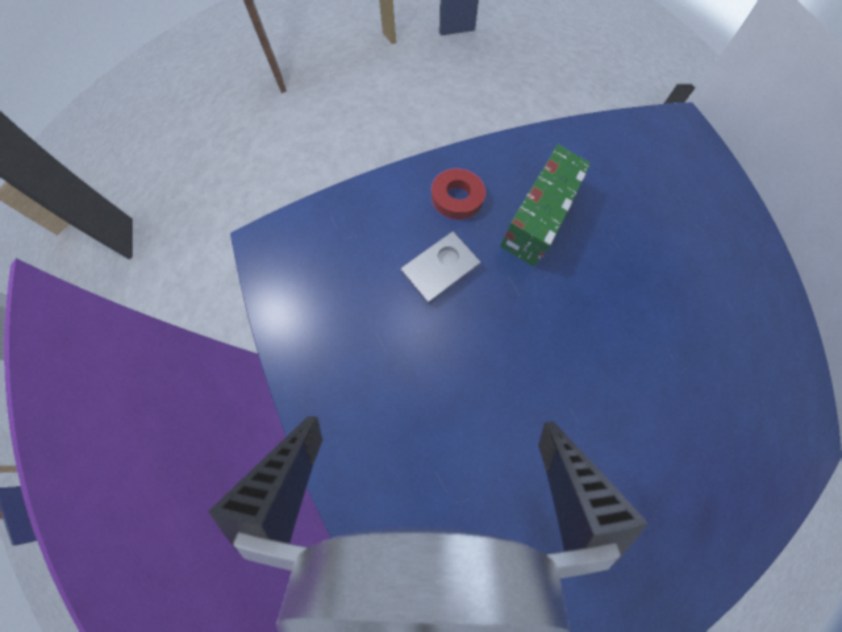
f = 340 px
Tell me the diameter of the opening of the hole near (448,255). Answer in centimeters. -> approximately 2.5 cm
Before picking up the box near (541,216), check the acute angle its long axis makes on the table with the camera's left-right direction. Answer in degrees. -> approximately 57 degrees
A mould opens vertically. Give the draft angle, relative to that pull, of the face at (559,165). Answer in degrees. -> approximately 90 degrees
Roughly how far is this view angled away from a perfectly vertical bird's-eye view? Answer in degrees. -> approximately 14 degrees
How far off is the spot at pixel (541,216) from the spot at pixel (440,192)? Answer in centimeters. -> approximately 13.2 cm
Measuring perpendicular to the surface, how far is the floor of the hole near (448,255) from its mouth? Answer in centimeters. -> approximately 1.1 cm
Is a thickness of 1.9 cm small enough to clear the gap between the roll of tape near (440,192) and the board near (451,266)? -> yes
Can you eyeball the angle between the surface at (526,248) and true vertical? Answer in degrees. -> approximately 0 degrees
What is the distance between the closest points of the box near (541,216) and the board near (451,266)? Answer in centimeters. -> approximately 3.9 cm
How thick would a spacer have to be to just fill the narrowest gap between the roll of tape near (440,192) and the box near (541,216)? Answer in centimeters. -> approximately 4.7 cm
